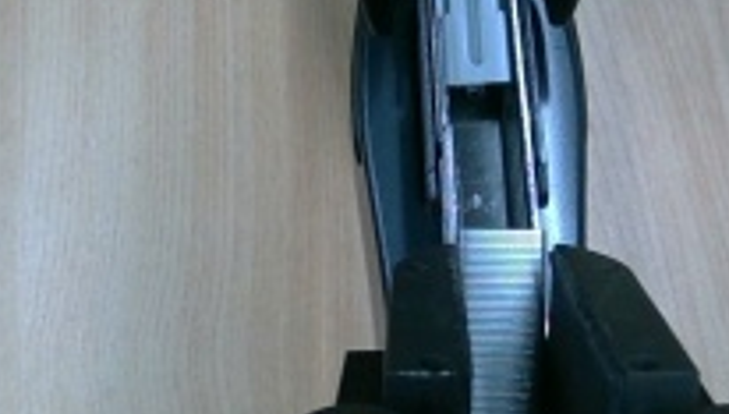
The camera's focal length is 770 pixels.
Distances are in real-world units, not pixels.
The estimated distance from the spot at pixel (468, 274) to the spot at pixel (267, 412) is 8.2 centimeters.
The range from the camera to the spot at pixel (153, 86) is 19.8 centimeters.
The spot at pixel (691, 334) and the spot at pixel (698, 196) sit about 3.3 centimeters from each other.
The depth of the spot at pixel (468, 274) is 10.7 centimeters.
As the crow flies, the spot at pixel (153, 86) to the spot at pixel (490, 253) is 12.0 centimeters.
In camera coordinates, the spot at pixel (691, 334) has a depth of 16.6 centimeters.
Along the camera's viewing axis, the spot at pixel (490, 253) is 10.7 centimeters out.
